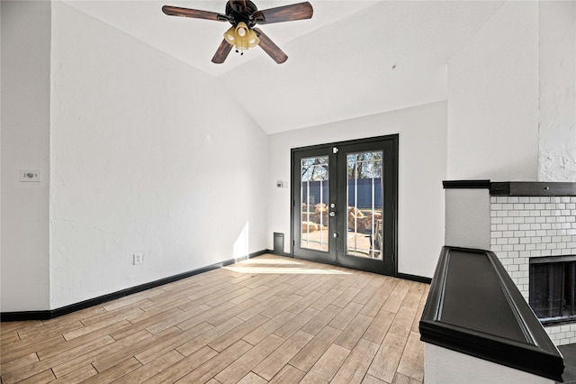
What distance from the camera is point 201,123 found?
11.7 feet

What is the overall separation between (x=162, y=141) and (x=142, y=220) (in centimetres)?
104

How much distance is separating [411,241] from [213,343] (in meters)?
2.78

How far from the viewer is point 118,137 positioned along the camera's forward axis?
2695 millimetres

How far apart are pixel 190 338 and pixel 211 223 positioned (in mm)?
1925

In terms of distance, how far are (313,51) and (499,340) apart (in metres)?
3.11

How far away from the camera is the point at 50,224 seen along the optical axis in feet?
7.39

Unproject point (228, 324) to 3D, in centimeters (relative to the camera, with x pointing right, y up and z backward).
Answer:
(-56, -124, -219)

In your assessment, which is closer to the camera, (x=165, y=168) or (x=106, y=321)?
(x=106, y=321)

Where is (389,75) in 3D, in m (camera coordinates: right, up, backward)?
(1.29, 1.49, -2.99)

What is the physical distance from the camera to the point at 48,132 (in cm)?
224

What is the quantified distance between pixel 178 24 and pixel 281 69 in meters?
1.33

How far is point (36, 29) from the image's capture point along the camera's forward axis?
7.27 feet

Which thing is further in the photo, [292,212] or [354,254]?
[292,212]

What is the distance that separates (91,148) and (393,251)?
3992mm

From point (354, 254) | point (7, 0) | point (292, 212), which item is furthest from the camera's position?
point (292, 212)

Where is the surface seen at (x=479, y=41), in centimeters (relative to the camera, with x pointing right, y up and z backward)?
(174, 137, -213)

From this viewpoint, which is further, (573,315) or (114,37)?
(114,37)

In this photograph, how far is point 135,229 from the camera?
284 centimetres

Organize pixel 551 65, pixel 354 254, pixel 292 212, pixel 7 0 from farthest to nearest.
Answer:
pixel 292 212, pixel 354 254, pixel 7 0, pixel 551 65

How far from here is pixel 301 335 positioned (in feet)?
6.64

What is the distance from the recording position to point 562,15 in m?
1.66

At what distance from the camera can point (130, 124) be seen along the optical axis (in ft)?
9.16
